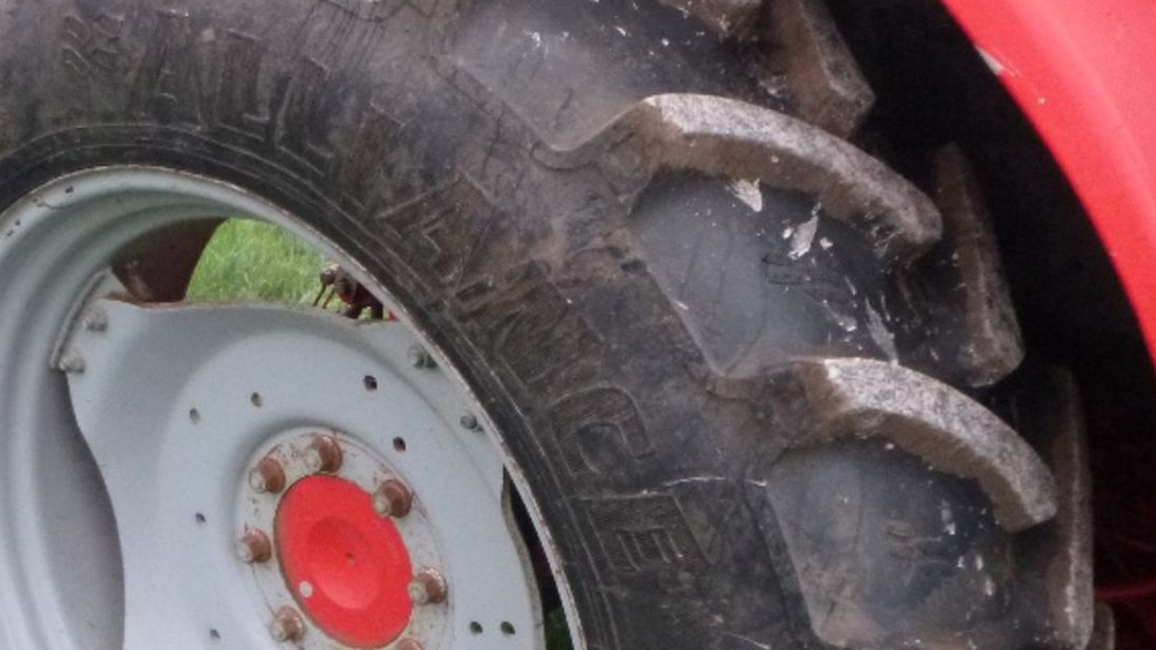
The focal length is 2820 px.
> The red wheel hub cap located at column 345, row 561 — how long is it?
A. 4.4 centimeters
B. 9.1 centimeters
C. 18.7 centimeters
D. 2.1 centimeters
C
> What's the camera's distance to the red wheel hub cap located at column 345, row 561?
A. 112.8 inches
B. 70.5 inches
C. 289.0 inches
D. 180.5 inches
A
